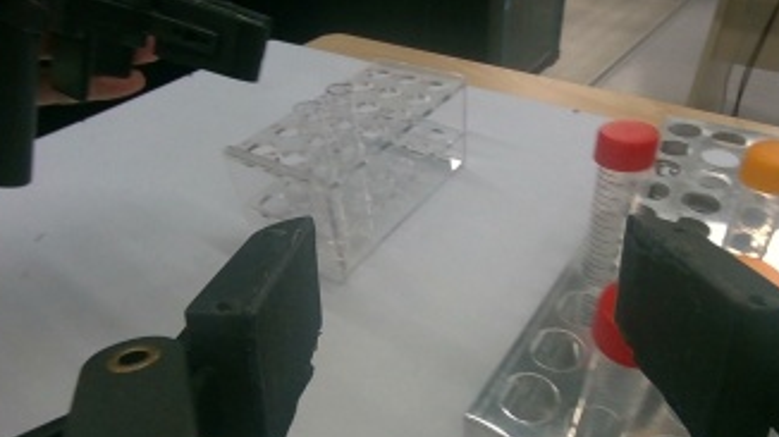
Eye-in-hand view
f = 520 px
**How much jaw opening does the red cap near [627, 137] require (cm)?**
2.0 cm

